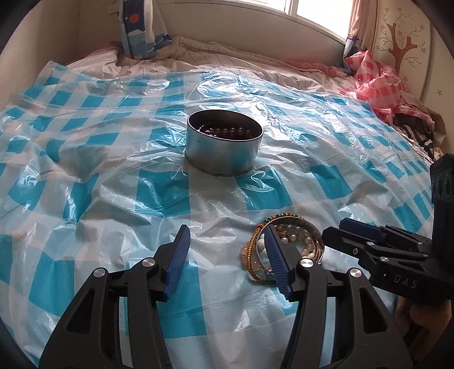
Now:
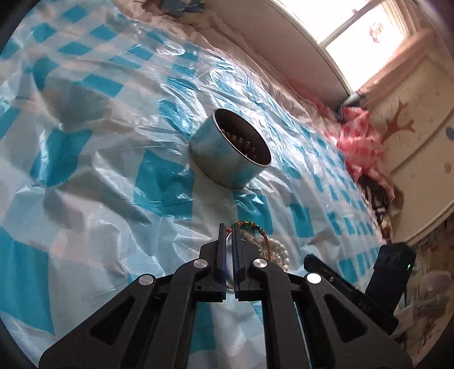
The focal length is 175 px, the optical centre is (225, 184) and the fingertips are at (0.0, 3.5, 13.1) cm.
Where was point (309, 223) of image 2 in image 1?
[342, 180]
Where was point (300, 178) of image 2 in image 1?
[316, 139]
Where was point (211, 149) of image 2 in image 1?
[197, 148]
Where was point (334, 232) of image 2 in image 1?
[376, 180]
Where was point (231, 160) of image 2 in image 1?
[220, 150]
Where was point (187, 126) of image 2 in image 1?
[180, 140]
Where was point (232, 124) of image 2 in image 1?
[219, 120]
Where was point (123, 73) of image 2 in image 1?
[116, 124]
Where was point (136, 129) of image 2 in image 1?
[128, 158]
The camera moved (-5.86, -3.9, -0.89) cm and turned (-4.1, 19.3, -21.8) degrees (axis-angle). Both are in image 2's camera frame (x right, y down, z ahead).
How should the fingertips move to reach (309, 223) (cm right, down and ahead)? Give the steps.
Same point in image 1: (342, 180)
Lens distortion: too large to triangulate
Estimated depth ≈ 27.1 cm
Right of the camera ≈ 14.4 cm
Down from the camera ≈ 6.6 cm
From the fingertips = (right, down, depth) - fingertips = (14.4, 6.6, 27.1) - (0.0, 3.5, 13.1) = (14.4, 3.1, 14.0) cm
Between the fingers? no
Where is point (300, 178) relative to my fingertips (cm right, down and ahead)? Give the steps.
Same point in image 1: (316, 139)
Lens distortion: too large to triangulate
Estimated depth ≈ 31.4 cm
Right of the camera ≈ 14.4 cm
Down from the camera ≈ -1.2 cm
From the fingertips = (right, down, depth) - fingertips = (14.4, -1.2, 31.4) - (0.0, 3.5, 13.1) = (14.4, -4.7, 18.3) cm
Between the fingers? no
